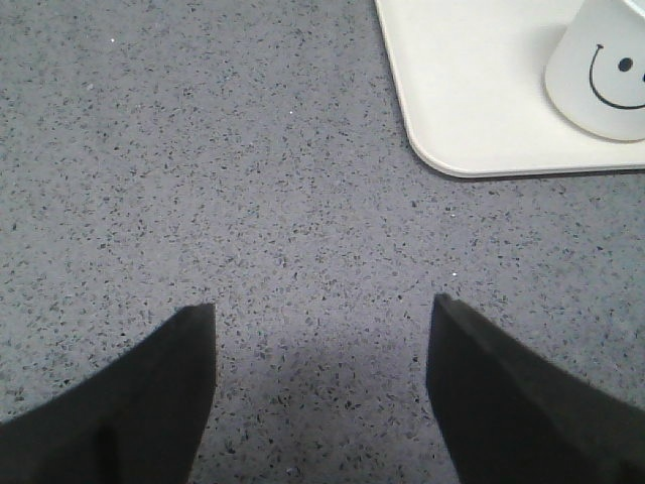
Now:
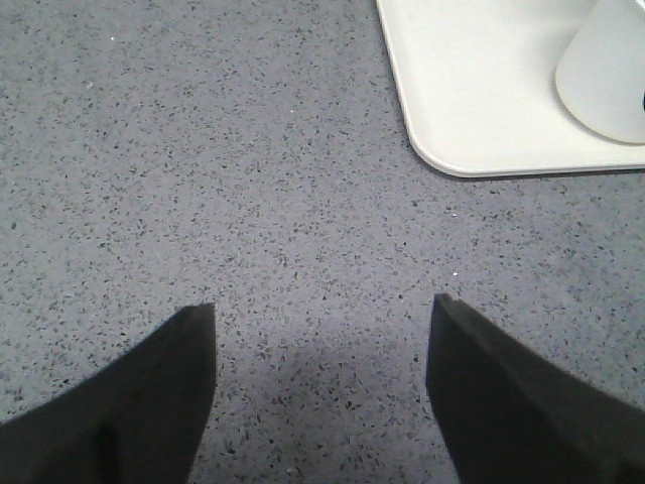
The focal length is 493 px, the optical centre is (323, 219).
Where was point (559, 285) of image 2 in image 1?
[558, 286]
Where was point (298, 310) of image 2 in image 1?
[298, 310]
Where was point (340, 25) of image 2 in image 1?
[339, 27]
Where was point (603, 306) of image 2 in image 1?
[601, 306]
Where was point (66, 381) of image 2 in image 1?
[66, 381]
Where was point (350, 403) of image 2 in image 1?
[349, 403]
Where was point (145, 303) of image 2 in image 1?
[145, 303]
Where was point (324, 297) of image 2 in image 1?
[323, 298]
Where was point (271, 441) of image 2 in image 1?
[271, 441]
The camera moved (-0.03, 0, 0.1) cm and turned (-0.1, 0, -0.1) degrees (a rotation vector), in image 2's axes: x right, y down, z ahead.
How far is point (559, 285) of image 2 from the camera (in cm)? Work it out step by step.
Match in image 1: (558, 286)
Lens distortion: small
Corrected for the turn = (558, 286) rotated by (0.1, 0, 0.1) degrees = (558, 286)
Disparity in x = 558 - 559 = -1 px, too small to triangulate
Estimated depth ≈ 27.2 cm
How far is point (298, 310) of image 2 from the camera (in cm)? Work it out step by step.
Match in image 1: (298, 310)
Lens distortion: small
Corrected for the turn = (298, 310) rotated by (0.1, 0, 0.1) degrees = (298, 309)
Disparity in y = 309 - 310 = -1 px, too small to triangulate
Estimated depth ≈ 25.2 cm
